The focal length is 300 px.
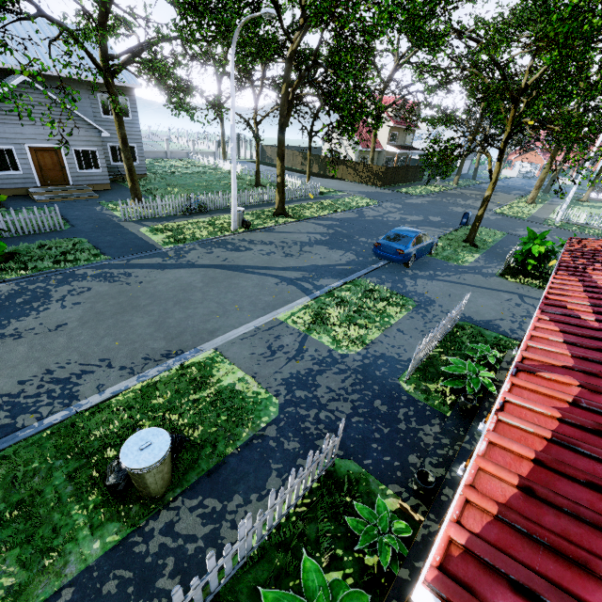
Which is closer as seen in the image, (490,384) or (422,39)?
(490,384)

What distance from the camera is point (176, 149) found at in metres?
51.4

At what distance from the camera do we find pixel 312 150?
5297 centimetres

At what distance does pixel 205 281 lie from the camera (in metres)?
11.0

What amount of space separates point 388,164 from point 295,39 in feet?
104

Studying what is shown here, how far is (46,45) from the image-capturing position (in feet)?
62.0

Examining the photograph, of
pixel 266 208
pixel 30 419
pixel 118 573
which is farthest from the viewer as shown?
pixel 266 208

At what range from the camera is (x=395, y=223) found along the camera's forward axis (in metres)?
21.0

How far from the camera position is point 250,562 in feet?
13.2

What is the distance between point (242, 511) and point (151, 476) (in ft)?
4.75

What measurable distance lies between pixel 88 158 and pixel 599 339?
24622 millimetres

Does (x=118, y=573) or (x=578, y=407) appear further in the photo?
(x=118, y=573)

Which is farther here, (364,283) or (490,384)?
(364,283)

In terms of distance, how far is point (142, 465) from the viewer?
13.5ft

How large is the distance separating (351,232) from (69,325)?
14.4 metres

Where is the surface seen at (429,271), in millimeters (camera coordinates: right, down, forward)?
(5852, -1350, 13719)

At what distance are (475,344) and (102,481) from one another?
8721 mm

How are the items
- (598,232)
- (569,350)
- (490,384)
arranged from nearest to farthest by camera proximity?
(569,350)
(490,384)
(598,232)

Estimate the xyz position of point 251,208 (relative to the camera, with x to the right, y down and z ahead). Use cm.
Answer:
(-333, -625, 2030)

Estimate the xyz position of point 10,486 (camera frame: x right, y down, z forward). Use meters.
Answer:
(-4.49, 2.87, 4.65)

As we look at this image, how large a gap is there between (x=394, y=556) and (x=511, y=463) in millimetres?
3354

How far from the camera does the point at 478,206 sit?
29.9m

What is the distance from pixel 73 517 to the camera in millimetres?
4328
